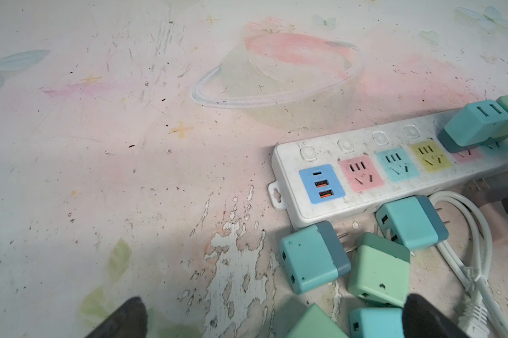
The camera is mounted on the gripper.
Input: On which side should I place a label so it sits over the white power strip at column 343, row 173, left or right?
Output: Right.
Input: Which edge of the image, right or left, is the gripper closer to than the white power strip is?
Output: Left.
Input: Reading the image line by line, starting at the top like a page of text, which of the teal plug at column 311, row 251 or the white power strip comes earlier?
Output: The white power strip.
